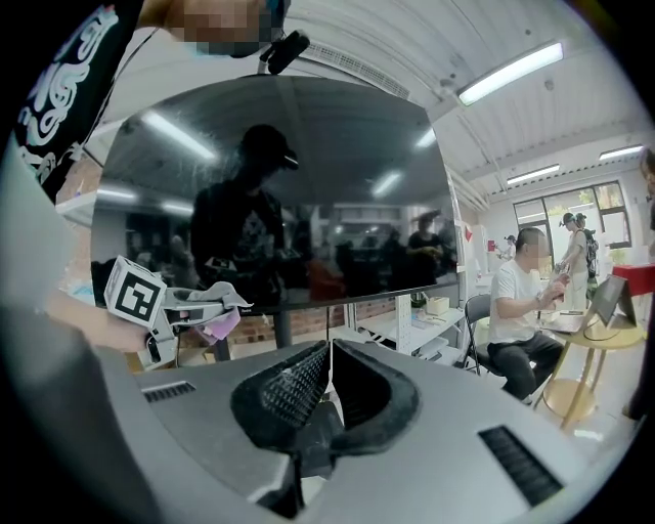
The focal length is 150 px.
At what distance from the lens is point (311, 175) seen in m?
0.331

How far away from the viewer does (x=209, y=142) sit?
10.40 inches

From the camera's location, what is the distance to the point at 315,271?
33.5 cm

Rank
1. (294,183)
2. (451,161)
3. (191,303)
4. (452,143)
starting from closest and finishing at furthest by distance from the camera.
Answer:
(191,303), (294,183), (452,143), (451,161)

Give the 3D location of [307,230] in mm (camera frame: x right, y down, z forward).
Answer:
(-54, -69, 331)

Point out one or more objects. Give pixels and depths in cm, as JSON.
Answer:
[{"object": "screen", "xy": [276, 205], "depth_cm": 31.5}]

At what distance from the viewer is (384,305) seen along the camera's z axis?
64.34 inches

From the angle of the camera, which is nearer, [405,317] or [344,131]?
[344,131]

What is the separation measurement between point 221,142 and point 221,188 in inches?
5.21

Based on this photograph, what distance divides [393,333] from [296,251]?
1023 mm

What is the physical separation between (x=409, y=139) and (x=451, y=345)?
6.370 ft

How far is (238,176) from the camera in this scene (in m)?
0.292

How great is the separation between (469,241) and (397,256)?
6.018ft

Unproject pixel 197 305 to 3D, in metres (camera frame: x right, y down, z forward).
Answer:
(-0.219, 0.070, 0.198)

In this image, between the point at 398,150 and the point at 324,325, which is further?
the point at 324,325

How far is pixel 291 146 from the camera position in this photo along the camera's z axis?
317 millimetres

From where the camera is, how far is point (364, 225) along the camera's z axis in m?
0.362

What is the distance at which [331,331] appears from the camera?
1221 millimetres
